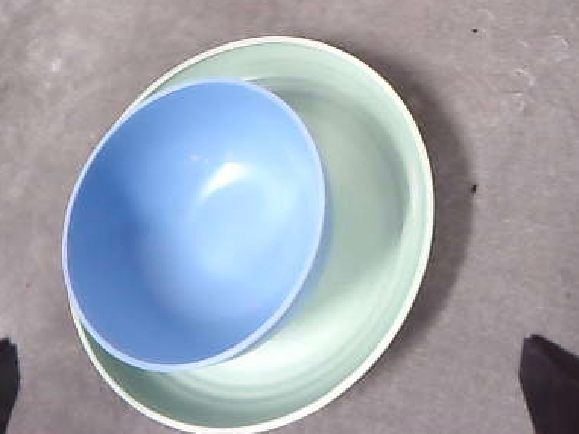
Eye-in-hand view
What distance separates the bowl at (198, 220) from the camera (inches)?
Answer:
Around 14.2 in
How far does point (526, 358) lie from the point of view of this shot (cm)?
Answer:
Around 12.3 cm
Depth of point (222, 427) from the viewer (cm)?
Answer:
Around 31.1 cm
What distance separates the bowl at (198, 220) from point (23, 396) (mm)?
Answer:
Around 142 mm
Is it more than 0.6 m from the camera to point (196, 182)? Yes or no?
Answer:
No
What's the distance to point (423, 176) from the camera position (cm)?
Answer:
Around 30.0 cm
